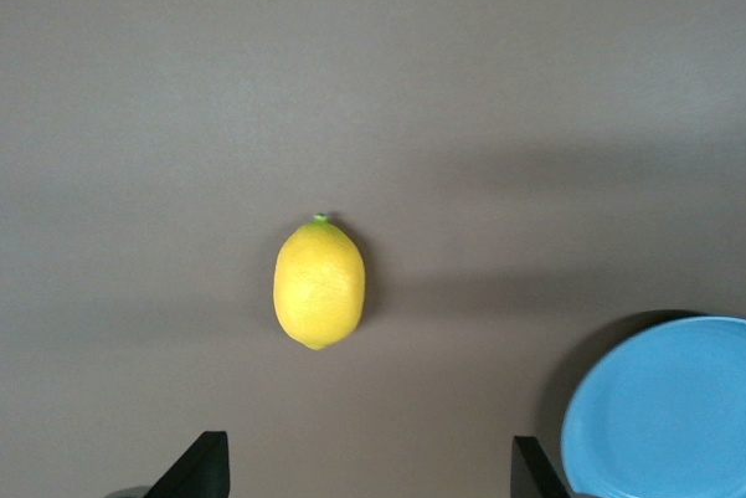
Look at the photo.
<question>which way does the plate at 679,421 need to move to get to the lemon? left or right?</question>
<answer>left</answer>
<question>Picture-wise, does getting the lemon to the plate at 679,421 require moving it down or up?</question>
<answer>down</answer>
